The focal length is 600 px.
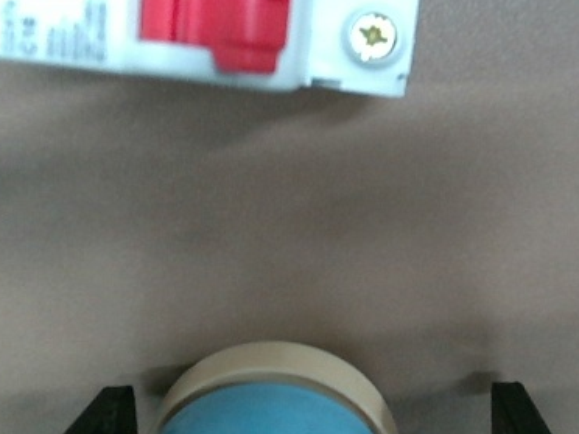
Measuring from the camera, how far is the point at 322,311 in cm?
14.8

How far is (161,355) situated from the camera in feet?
0.509

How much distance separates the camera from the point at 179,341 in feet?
0.505

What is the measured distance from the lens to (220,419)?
0.126m

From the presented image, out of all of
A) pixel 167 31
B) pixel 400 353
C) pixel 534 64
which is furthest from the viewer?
pixel 400 353

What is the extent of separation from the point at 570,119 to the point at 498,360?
0.062 m

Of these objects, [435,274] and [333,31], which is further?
[435,274]

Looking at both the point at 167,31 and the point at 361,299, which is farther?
the point at 361,299

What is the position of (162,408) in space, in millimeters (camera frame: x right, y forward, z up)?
(-29, 147, -44)

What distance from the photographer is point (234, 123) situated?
139 mm

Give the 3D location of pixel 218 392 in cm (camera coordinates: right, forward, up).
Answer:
(-1.5, 13.2, -3.7)

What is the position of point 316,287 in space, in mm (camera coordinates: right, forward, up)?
(7, 147, -17)

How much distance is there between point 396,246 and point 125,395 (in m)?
0.073

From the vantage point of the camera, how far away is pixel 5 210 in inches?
5.90

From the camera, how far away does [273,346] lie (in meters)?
0.146

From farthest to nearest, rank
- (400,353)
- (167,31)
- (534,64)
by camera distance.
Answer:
(400,353) > (534,64) > (167,31)

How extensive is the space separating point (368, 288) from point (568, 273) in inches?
1.92

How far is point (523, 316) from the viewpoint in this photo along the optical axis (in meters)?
0.144

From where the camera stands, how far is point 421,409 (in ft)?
0.502

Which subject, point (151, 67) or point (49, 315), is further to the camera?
point (49, 315)

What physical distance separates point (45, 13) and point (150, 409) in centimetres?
11.3

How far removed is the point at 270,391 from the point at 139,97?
0.233ft

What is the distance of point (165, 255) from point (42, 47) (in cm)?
8.0
